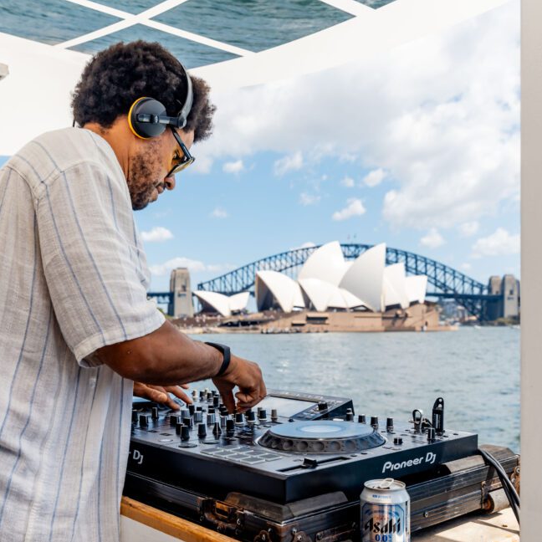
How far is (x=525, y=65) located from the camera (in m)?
0.71

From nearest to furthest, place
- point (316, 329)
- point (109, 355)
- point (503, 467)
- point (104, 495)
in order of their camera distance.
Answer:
point (109, 355), point (104, 495), point (503, 467), point (316, 329)

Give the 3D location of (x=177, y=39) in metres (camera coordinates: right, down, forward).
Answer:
(-0.40, -0.98, 2.79)

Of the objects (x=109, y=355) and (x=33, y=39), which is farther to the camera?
(x=33, y=39)

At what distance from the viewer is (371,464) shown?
0.90m

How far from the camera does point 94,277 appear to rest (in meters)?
0.77

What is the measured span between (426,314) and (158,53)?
38.9 metres

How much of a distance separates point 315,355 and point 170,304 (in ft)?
39.4

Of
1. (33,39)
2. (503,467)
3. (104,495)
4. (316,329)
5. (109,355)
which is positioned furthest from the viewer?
(316,329)

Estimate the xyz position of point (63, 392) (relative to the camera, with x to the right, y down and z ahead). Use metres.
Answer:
(-0.27, 0.16, 0.87)

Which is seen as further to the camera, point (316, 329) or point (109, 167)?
point (316, 329)

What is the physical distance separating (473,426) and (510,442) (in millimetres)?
3077

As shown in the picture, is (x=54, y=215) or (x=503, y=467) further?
(x=503, y=467)

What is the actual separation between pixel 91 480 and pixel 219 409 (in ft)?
1.43

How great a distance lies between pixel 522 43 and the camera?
2.36ft

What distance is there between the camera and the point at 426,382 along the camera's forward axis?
43.4m

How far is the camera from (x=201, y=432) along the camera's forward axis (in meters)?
1.07

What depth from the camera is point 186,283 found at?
112 feet

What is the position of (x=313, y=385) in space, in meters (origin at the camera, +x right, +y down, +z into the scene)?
(2.28, 6.15, 35.44)

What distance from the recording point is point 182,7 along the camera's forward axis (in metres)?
2.63

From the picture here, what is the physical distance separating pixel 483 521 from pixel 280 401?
18.7 inches

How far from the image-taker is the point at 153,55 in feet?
3.29

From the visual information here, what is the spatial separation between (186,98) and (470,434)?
73 cm
